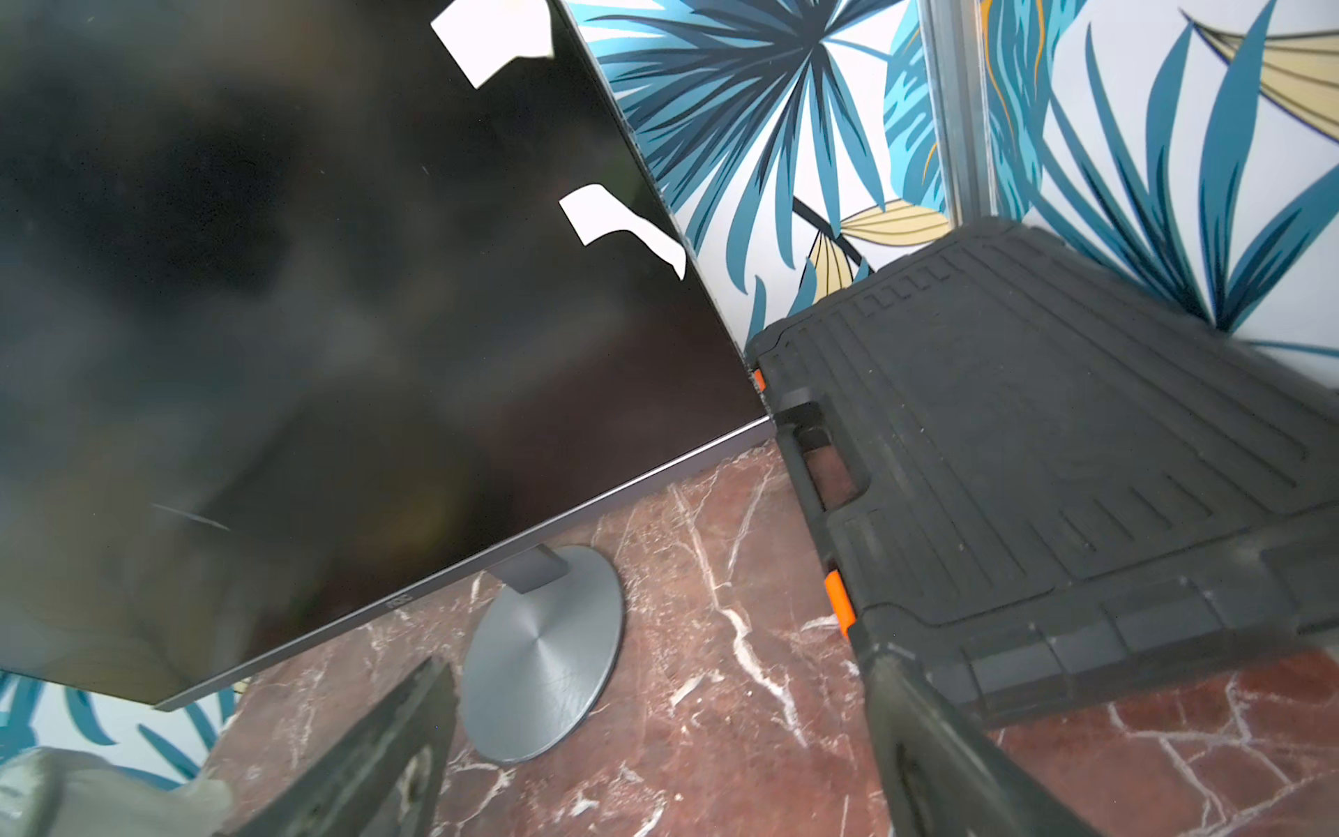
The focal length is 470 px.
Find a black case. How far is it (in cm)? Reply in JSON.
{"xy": [1081, 542], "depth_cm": 25.4}
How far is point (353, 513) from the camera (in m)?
0.293
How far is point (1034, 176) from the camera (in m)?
0.419
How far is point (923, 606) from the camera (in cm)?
27.0
